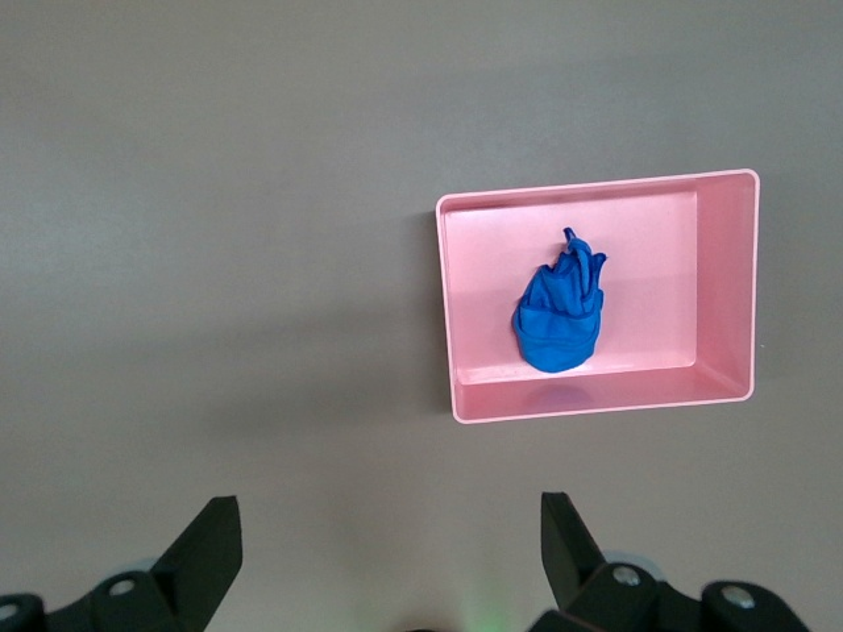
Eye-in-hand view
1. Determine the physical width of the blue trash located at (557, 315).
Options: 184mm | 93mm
93mm
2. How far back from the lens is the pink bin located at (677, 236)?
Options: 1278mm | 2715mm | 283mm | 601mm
601mm
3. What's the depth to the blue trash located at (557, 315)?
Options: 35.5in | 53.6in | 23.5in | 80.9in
23.5in
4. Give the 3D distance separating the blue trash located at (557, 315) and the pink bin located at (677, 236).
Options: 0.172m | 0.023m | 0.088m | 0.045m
0.172m
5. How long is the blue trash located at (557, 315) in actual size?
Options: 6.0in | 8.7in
6.0in
